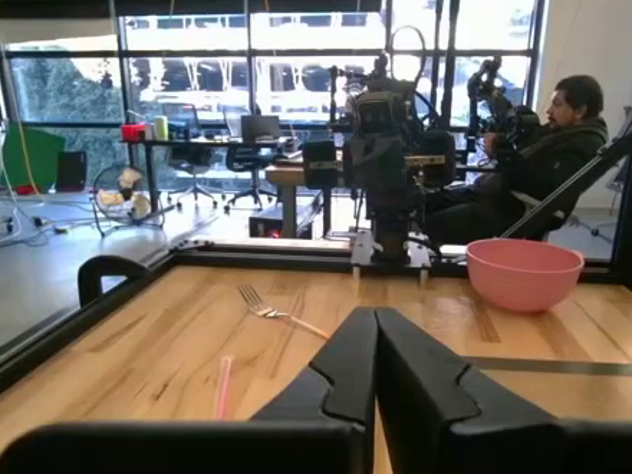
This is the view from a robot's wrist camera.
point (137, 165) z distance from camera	15.0ft
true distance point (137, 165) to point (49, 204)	3.5ft
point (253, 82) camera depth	14.6ft
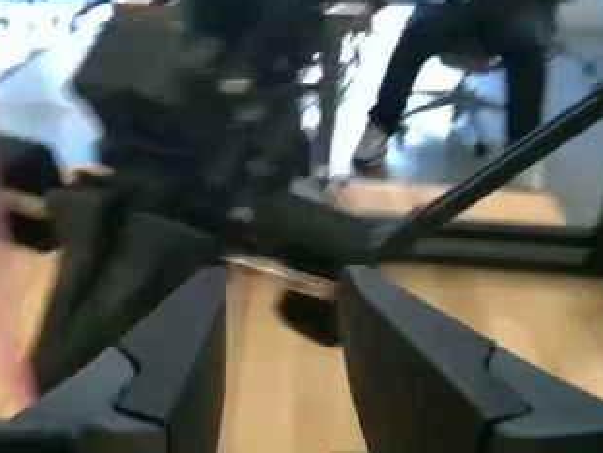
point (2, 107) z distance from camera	10.7ft
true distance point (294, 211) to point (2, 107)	11.4ft
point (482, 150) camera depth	10.2ft
